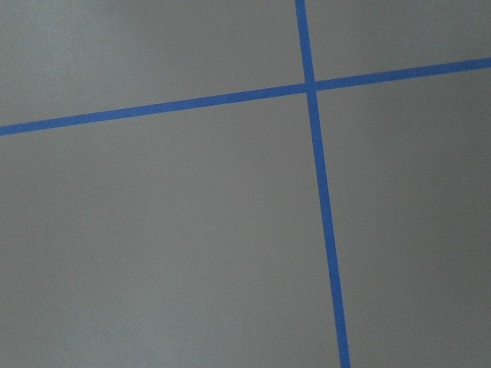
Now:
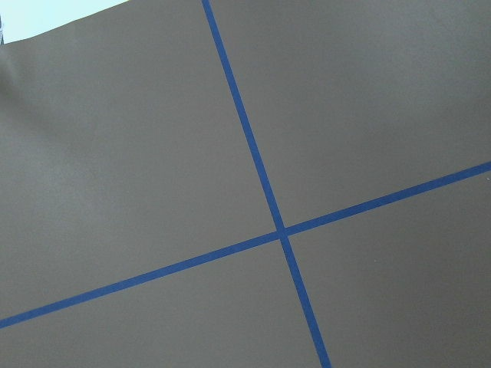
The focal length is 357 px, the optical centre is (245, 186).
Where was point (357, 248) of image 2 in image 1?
[391, 118]
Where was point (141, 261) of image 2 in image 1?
[145, 90]
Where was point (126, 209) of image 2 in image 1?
[133, 28]
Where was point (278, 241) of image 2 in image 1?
[304, 94]
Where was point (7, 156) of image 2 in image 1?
out of view
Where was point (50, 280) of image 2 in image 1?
[38, 95]
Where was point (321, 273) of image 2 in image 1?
[345, 137]
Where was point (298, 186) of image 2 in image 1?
[341, 36]
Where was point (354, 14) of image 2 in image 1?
out of view
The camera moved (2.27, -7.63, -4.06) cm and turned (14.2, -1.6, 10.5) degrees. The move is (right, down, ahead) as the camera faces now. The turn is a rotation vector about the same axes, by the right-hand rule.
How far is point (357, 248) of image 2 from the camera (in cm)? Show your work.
Same point in image 1: (391, 118)
Lens distortion: small
Without the rotation = (391, 118) rotated by (-14.2, 1.6, -10.5) degrees = (392, 181)
Parallax in y = 181 - 248 = -67 px
Pixels from centre = 181 - 186 = -5 px
Depth = (focal length * move down - pixels from centre * move ahead) / parallax = (357 * (-7.63) - (-5) * (-4.06)) / (-67) = (-2723.91 - 20.3) / (-67) = -2744.21 / (-67) = 41.0 cm
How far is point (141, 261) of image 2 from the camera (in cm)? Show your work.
Same point in image 1: (145, 90)
Lens distortion: small
Without the rotation = (145, 90) rotated by (-14.2, 1.6, -10.5) degrees = (151, 199)
Parallax in y = 199 - 261 = -62 px
Pixels from centre = 199 - 186 = 13 px
Depth = (focal length * move down - pixels from centre * move ahead) / parallax = (357 * (-7.63) - 13 * (-4.06)) / (-62) = (-2723.91 - (-52.78)) / (-62) = -2671.13 / (-62) = 43.1 cm
